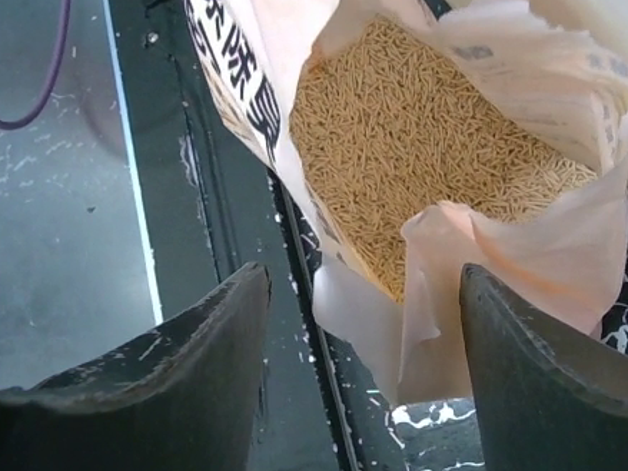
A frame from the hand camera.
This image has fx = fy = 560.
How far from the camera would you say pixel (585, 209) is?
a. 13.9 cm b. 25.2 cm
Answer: a
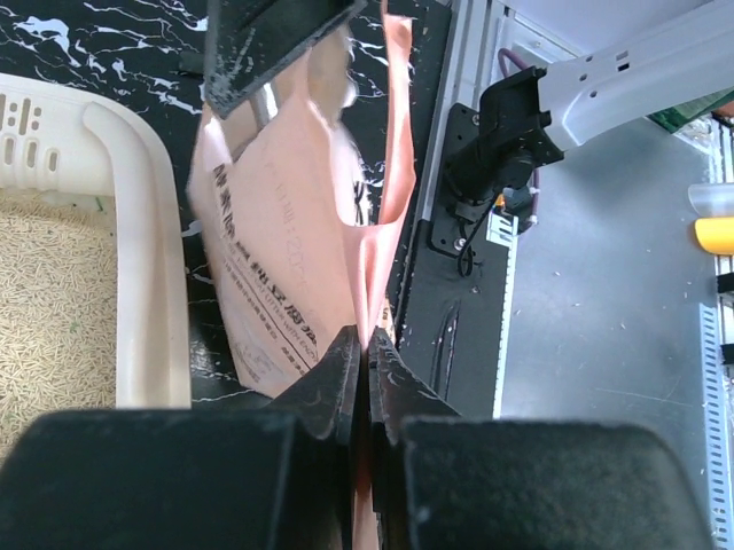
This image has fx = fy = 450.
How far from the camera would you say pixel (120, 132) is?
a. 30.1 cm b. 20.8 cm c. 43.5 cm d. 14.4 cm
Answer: a
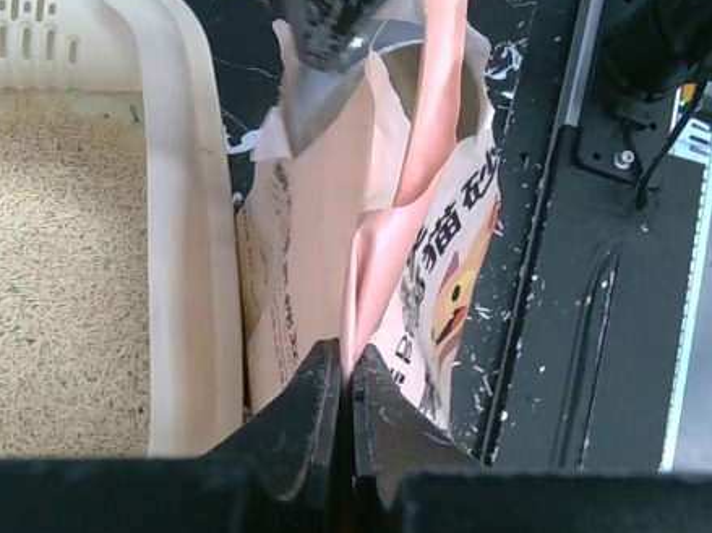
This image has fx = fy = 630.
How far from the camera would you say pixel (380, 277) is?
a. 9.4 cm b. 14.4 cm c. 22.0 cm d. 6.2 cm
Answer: b
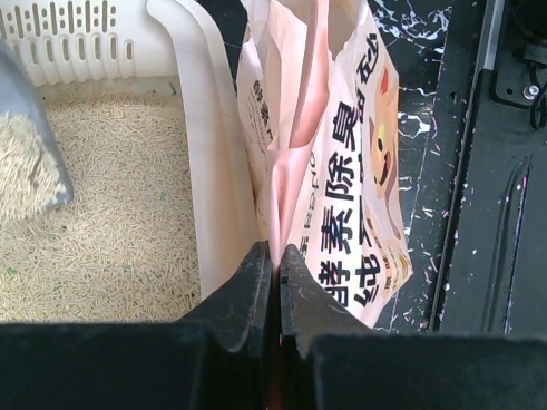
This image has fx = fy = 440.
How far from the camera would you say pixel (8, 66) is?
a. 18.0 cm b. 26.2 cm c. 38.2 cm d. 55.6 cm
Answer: b
